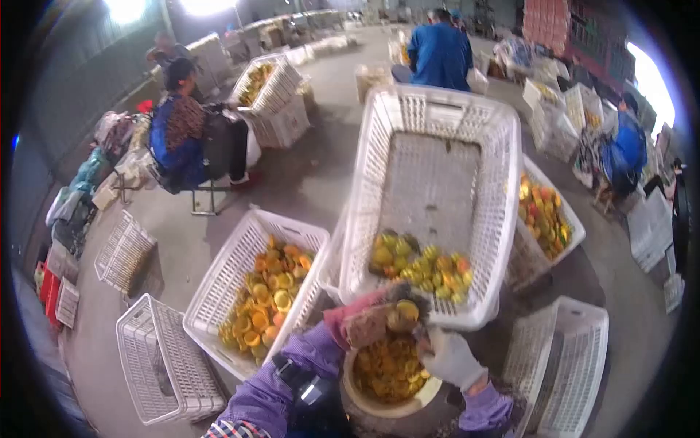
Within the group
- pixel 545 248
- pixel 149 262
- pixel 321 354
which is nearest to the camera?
pixel 321 354

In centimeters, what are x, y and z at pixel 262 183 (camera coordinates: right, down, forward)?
(-53.6, -24.1, 130.8)

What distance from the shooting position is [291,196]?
3.966 feet

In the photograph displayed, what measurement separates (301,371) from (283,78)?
5.352 feet

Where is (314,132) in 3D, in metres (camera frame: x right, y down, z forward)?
(-0.252, -0.652, 1.521)

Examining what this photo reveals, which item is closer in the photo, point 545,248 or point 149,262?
point 545,248

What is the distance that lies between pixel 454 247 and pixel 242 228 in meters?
0.74

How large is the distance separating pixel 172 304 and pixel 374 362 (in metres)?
1.04

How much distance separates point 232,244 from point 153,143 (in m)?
0.75

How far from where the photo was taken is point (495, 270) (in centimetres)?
41.1

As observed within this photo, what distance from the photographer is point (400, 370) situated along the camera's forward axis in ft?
1.76

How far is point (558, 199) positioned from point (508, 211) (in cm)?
59.6

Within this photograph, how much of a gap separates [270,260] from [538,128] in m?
2.07

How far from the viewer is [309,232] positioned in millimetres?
724

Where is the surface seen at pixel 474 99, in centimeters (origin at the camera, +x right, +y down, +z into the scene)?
(27.6, -27.1, 38.1)

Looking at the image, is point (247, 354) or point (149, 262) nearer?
point (247, 354)

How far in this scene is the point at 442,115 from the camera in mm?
503

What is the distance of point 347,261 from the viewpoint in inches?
19.09

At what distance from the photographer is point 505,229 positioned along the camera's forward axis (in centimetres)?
39.5

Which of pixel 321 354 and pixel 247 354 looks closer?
pixel 321 354

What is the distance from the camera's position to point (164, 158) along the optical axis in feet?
2.61

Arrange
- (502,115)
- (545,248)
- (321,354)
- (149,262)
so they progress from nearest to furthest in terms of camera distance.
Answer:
1. (321,354)
2. (502,115)
3. (545,248)
4. (149,262)

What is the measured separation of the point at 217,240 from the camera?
1.04m
